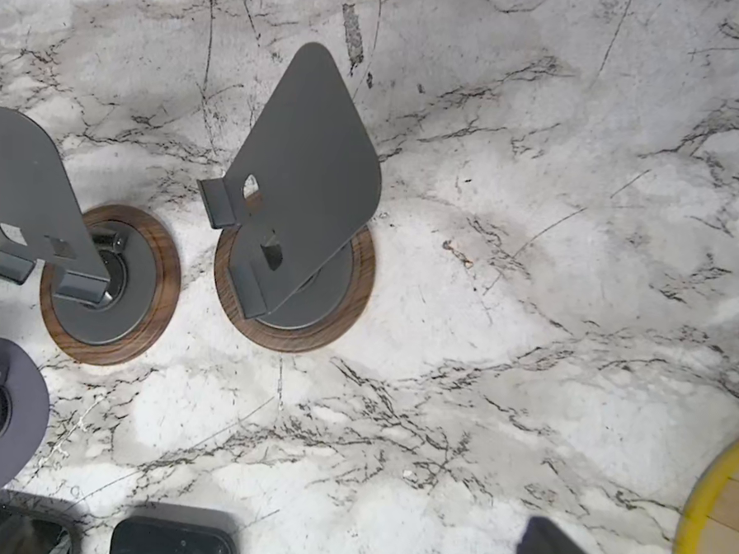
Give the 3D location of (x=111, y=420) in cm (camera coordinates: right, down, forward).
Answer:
(-15.6, 8.0, 31.5)

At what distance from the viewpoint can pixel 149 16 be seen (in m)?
0.359

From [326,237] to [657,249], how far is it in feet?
0.625

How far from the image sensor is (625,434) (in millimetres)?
299

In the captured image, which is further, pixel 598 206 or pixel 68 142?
pixel 68 142

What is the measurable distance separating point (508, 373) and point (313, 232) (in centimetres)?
14.3

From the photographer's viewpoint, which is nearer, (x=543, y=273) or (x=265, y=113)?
(x=265, y=113)

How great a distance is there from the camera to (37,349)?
325 millimetres

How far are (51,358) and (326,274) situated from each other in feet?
0.599

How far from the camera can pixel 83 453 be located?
1.026 ft

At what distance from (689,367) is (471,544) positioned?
133 millimetres

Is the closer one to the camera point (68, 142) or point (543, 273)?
point (543, 273)

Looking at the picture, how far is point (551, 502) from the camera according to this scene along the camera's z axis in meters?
0.295

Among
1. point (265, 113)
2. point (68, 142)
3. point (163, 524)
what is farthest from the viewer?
point (68, 142)

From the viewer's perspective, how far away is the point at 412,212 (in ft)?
1.060

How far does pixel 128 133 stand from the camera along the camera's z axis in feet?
1.134

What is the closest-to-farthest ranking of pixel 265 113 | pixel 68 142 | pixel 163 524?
pixel 265 113 < pixel 163 524 < pixel 68 142

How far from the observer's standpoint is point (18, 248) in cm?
26.0

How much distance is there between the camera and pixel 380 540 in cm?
29.7

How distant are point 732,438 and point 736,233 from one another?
0.093m

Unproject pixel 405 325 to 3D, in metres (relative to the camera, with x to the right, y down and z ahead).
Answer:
(0.016, 0.024, 0.314)

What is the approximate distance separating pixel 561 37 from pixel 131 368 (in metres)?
0.310

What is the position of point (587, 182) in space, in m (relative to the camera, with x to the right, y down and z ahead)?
(0.113, -0.049, 0.320)
